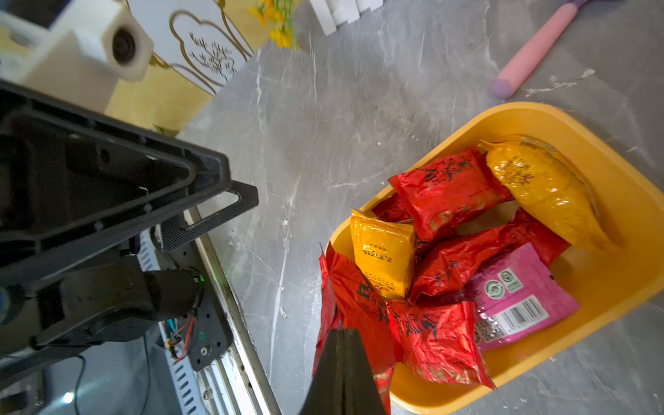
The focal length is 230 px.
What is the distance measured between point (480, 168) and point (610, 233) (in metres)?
0.112

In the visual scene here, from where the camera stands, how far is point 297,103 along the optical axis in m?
0.353

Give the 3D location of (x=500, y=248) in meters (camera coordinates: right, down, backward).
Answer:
(0.136, 0.031, -0.194)

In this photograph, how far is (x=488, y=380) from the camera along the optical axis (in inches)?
6.28

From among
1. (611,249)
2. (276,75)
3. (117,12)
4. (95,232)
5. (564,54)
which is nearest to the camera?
(95,232)

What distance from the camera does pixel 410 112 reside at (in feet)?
0.960

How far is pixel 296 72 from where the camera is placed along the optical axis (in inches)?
14.34

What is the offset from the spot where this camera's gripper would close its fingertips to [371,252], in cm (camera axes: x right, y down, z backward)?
(2.9, -1.5, -10.5)

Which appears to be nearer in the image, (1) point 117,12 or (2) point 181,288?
(1) point 117,12

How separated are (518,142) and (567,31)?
0.558 ft

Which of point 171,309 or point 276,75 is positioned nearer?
point 171,309

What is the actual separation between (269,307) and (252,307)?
0.027 m

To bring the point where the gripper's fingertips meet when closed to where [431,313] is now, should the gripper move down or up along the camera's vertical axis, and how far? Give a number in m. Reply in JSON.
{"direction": "down", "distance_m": 0.024}

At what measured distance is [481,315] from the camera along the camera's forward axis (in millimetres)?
189

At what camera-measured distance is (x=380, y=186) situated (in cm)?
28.7

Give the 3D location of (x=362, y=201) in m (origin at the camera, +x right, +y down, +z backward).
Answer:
(0.031, -0.008, -0.291)

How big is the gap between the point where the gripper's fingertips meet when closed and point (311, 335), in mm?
211

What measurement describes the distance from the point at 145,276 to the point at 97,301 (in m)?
0.056

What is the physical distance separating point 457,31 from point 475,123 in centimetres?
16.6

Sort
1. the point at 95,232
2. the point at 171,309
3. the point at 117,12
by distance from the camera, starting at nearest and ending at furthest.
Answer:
the point at 95,232
the point at 117,12
the point at 171,309

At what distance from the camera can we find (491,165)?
0.199m

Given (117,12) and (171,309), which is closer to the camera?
(117,12)

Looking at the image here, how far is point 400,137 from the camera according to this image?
0.952 feet

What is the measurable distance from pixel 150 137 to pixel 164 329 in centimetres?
35.6

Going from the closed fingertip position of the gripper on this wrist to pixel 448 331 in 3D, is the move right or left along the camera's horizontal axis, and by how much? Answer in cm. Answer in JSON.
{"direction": "right", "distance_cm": 8.1}

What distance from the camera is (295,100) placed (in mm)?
354

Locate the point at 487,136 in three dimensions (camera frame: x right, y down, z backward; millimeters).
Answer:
(142, -64, -220)
